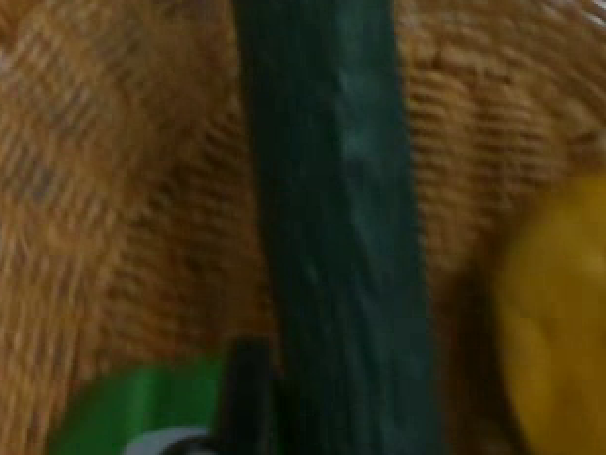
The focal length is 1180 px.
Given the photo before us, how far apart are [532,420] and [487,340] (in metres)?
0.046

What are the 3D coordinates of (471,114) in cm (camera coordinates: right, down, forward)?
(4.8, -3.2, 33.8)

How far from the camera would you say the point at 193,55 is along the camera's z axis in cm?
34.9

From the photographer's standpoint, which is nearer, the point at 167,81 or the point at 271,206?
the point at 271,206

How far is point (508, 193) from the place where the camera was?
0.329m

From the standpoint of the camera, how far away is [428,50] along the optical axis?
1.122 ft

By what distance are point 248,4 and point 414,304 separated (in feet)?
0.254

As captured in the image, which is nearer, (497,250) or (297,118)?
(297,118)

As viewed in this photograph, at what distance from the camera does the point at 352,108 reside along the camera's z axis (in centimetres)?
25.3

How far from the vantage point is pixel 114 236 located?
34.8cm

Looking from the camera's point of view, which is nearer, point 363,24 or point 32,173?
point 363,24

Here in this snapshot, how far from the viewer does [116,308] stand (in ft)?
1.135

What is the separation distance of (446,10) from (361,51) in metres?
0.090

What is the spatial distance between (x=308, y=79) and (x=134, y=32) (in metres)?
0.103

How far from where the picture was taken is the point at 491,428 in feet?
1.029

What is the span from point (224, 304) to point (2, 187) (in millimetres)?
70

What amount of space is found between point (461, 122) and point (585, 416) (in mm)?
102

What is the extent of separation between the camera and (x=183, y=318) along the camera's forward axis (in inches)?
13.64

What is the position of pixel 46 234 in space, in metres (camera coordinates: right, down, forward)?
(-0.073, 0.002, 0.340)

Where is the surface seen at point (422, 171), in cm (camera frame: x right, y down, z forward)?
(3.4, -1.6, 33.7)

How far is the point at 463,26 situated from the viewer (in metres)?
0.338
